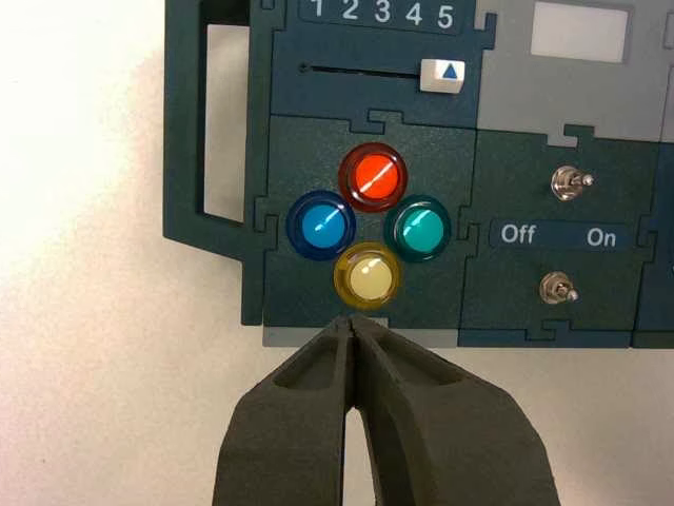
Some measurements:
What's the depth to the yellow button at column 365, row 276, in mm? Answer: Somewhere near 200 mm.
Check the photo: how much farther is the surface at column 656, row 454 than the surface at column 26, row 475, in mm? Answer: My estimate is 74 mm.
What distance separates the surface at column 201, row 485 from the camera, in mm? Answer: Roughly 308 mm.
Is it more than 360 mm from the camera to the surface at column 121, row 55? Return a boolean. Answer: false
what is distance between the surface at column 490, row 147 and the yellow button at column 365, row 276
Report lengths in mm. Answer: That's roughly 81 mm.
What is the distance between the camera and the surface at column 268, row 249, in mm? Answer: I'd say 200 mm.
